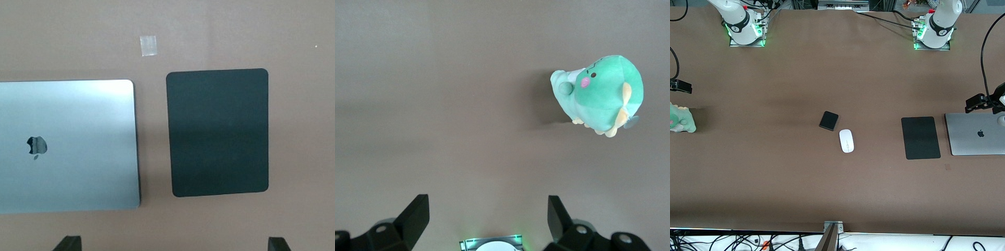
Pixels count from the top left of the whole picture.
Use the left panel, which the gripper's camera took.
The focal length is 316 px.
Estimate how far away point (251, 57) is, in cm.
49.8
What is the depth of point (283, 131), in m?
0.522
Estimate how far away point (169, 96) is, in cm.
49.9
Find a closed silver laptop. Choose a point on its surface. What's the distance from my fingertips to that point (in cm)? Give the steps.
Where the fingertips would meet: pixel (175, 244), depth ≈ 16.4 cm
Closed silver laptop: pixel (39, 146), depth ≈ 49.0 cm
Forward = object depth - fingertip depth = 49.0 - 16.4 = 32.6 cm
Right of the fingertips ≈ -23.3 cm
Down from the fingertips ≈ -2.9 cm
Distance = √(forward² + right² + down²) = √(32.6² + (-23.3)² + (-2.9)²) = 40.2 cm
